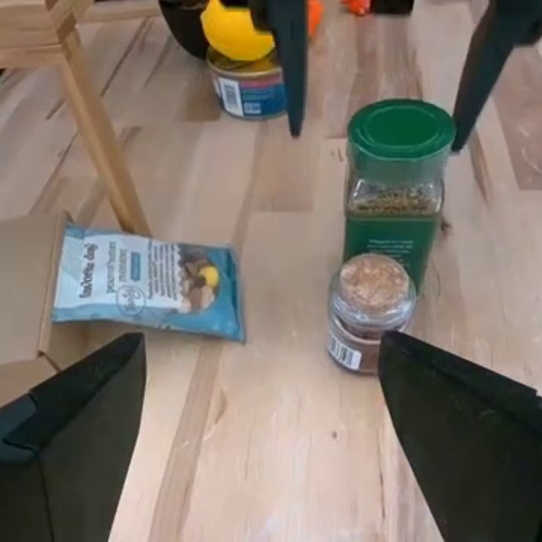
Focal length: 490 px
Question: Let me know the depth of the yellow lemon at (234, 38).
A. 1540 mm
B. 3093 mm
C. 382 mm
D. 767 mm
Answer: C

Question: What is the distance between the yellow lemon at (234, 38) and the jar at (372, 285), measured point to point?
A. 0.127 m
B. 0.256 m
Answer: B

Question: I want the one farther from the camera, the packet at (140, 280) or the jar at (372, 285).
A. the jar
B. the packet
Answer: B

